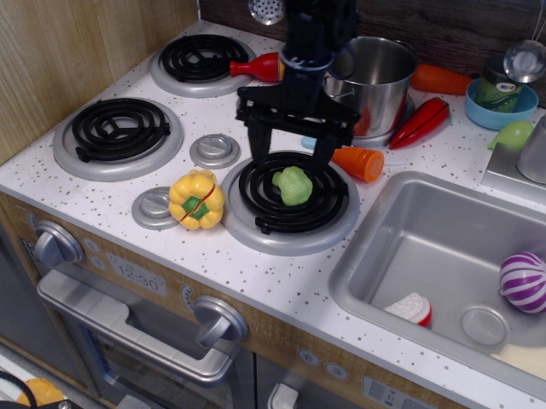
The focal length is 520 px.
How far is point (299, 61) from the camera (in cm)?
37.9
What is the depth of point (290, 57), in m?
0.38
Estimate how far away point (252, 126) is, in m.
0.43
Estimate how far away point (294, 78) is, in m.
0.39
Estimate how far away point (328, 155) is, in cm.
43.4
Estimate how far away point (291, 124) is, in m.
0.43
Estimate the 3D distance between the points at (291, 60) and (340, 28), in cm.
4.2
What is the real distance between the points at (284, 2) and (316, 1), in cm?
2.5
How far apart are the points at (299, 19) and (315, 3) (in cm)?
2.0
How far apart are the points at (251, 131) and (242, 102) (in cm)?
2.5
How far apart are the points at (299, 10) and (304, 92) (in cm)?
6.2
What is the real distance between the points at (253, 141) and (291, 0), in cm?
12.2
